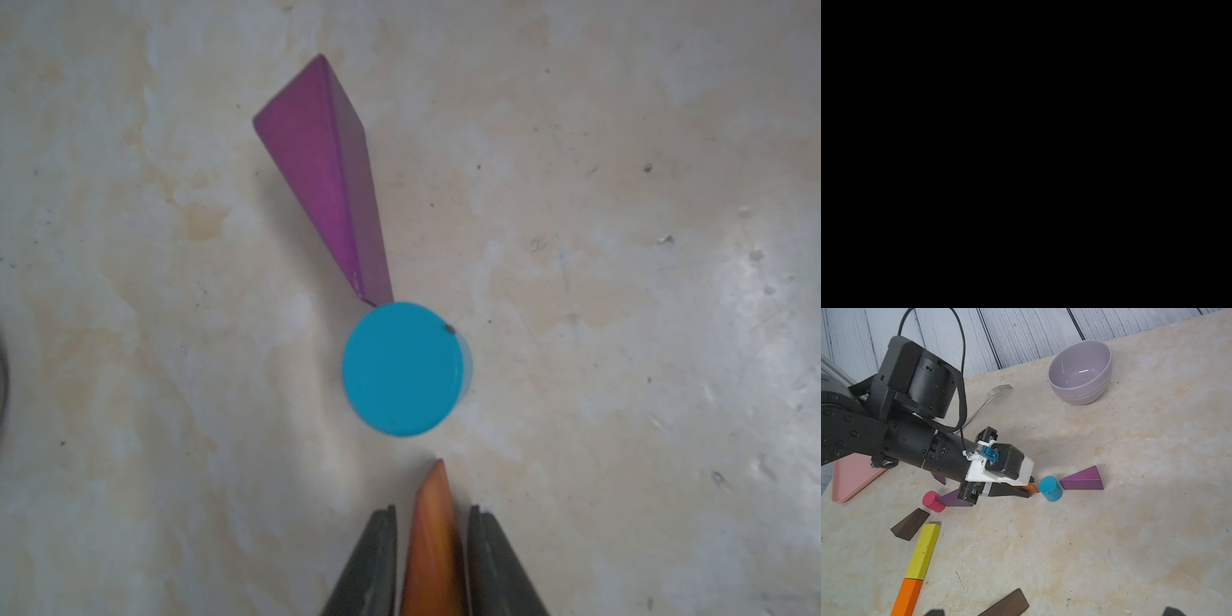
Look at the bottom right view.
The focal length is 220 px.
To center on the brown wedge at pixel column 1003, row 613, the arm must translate left.
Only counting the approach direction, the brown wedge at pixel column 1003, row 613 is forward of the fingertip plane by 13.0 centimetres.
